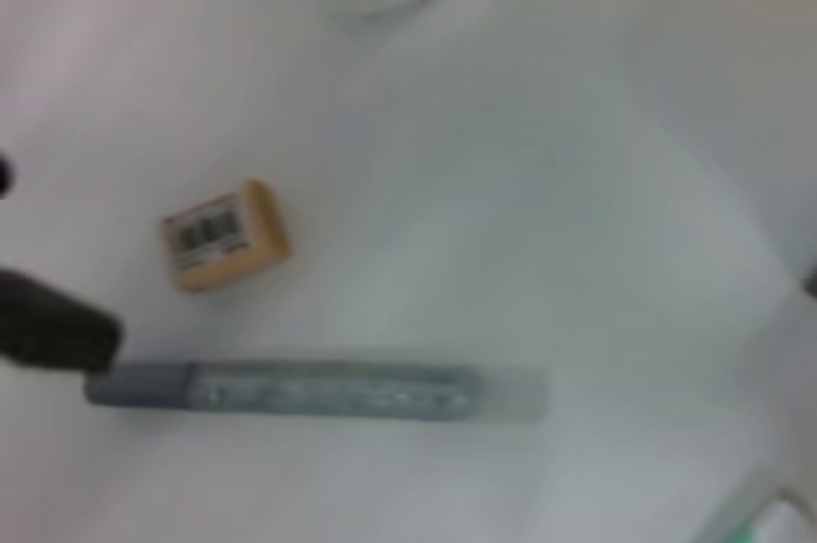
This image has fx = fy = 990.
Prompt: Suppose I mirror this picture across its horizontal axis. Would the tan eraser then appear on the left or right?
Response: Left.

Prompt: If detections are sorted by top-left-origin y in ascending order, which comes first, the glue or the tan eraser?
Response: The tan eraser.

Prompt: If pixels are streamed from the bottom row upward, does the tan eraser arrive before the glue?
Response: No.

